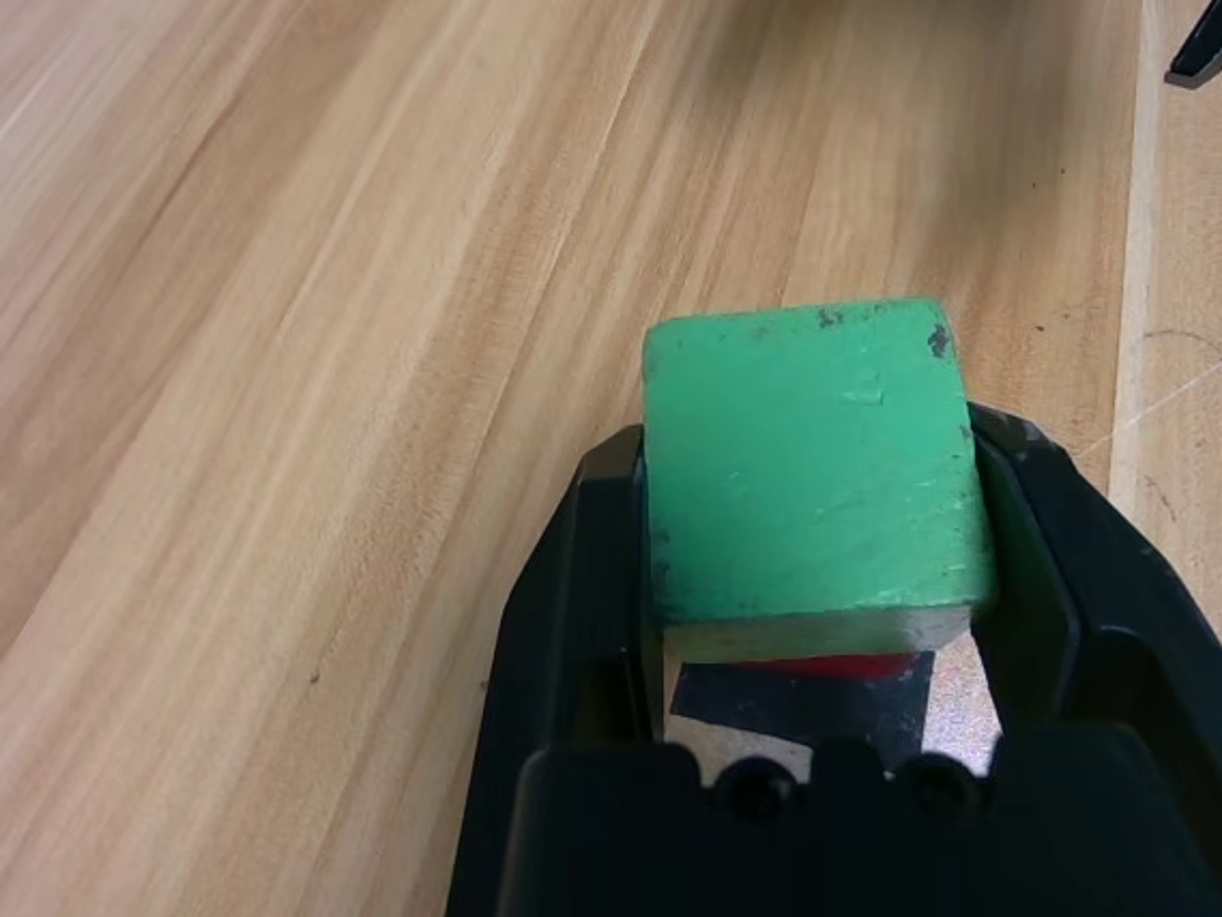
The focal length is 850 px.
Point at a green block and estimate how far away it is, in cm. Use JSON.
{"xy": [819, 525], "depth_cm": 10.3}
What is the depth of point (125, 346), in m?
0.21
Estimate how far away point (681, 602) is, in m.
0.10
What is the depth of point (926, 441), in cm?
10.6
